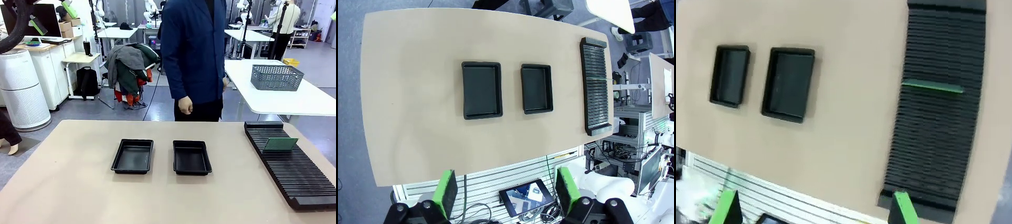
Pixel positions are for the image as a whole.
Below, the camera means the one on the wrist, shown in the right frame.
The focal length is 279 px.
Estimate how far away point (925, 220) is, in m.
0.574
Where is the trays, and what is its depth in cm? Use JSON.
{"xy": [730, 74], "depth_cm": 85.5}
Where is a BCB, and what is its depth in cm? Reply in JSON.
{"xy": [932, 87], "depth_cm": 54.1}
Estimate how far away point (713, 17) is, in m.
0.897
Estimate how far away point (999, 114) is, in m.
0.498
